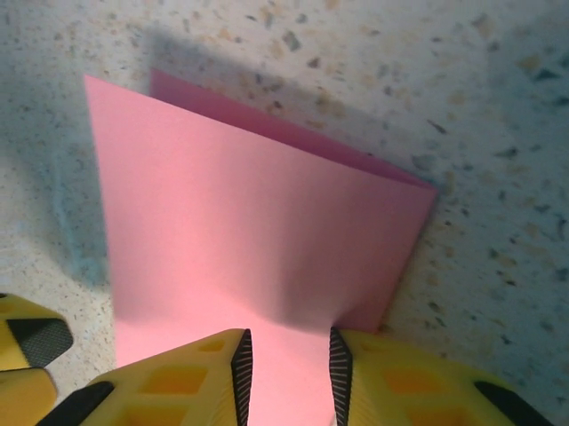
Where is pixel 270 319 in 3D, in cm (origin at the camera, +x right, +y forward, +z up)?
(-0.5, 10.6, -3.2)

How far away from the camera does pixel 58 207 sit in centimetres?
18.3

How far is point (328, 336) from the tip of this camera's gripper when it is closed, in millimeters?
11

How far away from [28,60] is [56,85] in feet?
0.08

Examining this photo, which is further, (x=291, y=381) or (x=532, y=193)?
(x=291, y=381)

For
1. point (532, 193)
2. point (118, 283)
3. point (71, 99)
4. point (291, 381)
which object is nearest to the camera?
point (532, 193)

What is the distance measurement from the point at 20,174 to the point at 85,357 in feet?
0.41

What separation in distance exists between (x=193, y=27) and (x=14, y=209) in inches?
8.11

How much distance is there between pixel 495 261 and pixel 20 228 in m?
0.27

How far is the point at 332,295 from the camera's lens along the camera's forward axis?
0.298 ft

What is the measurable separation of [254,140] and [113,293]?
0.13 meters

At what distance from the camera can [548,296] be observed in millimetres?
65

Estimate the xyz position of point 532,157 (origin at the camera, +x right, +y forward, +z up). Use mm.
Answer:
(43, 60, 10)

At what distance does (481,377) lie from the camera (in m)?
0.06

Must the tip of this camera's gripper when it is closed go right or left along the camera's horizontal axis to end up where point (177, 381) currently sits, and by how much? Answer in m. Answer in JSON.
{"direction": "left", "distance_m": 0.024}

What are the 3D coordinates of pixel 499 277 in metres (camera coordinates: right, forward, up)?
(0.043, 0.069, -0.012)

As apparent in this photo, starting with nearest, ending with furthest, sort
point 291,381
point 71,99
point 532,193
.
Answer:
point 532,193 < point 291,381 < point 71,99

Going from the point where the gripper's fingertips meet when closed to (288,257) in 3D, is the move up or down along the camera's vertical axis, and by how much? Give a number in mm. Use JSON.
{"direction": "up", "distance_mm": 23}

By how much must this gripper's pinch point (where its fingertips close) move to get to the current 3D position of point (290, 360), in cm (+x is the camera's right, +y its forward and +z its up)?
(0.0, 1.5, -1.0)

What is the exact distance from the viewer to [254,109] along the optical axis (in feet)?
0.30

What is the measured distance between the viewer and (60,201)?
0.588ft

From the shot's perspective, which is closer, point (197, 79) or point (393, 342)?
point (393, 342)

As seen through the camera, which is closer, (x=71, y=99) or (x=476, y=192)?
(x=476, y=192)

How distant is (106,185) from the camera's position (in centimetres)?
14.3

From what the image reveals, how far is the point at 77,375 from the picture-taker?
0.836ft

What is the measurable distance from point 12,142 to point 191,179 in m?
0.15

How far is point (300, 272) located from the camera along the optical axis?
0.09 metres
